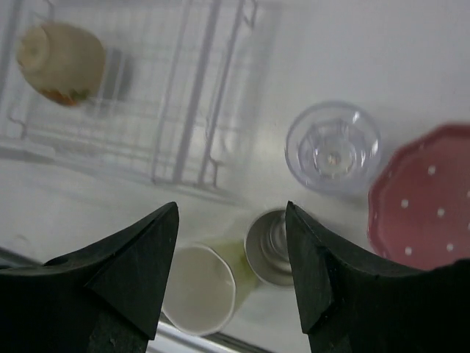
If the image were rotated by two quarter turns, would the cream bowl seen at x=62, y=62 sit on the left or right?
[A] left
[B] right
[B]
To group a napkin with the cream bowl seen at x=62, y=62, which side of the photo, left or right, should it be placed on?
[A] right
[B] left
[B]
